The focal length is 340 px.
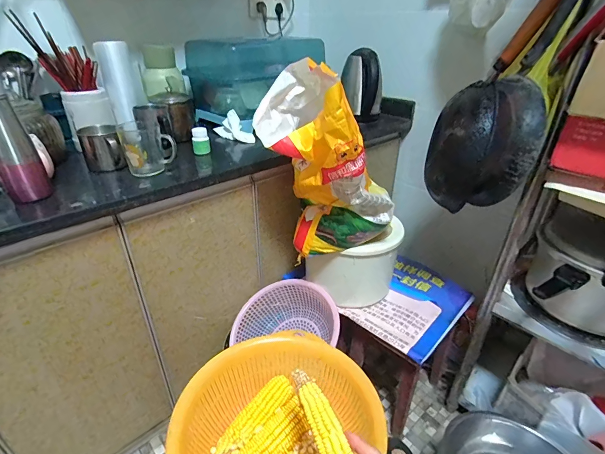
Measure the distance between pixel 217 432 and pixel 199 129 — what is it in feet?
2.243

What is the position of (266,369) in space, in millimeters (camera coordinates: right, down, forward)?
(-68, 267, 643)

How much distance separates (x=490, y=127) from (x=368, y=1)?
1125mm

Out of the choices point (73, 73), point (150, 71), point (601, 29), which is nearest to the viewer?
point (601, 29)

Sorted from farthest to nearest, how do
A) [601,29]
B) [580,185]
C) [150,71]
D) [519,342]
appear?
[519,342] > [150,71] > [580,185] > [601,29]

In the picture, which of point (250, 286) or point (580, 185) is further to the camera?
point (250, 286)

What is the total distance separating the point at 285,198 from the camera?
3.336 feet

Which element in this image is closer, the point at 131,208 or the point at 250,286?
the point at 131,208

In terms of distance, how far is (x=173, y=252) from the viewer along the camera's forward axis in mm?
841

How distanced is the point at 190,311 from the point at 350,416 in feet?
1.817

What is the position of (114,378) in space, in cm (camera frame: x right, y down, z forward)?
(-47.1, 37.8, 85.9)

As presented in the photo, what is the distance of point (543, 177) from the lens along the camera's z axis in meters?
0.700

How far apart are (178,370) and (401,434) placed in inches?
27.35

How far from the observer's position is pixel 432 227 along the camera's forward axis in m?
1.439

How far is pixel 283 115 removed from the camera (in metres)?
0.819

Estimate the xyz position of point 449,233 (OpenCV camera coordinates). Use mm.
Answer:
(596, 26, 1390)

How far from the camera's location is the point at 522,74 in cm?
68.7

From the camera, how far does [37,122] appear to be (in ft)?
2.454

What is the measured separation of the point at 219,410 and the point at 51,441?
0.532 meters

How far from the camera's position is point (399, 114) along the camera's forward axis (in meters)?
1.267

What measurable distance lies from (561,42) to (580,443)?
847 millimetres

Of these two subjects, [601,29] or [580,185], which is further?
[580,185]

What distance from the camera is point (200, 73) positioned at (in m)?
1.091
